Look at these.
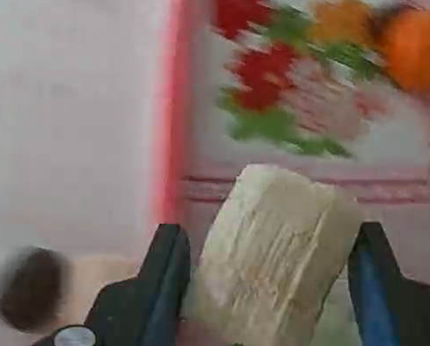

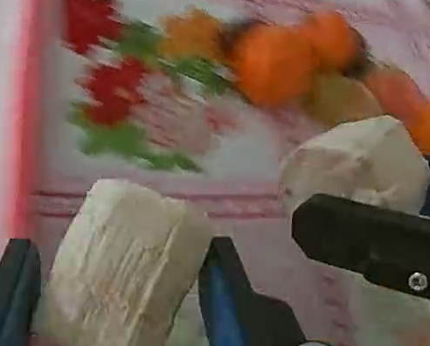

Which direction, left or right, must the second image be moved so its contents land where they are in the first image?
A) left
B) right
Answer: B) right
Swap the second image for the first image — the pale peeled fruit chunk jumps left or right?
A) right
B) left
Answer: A) right
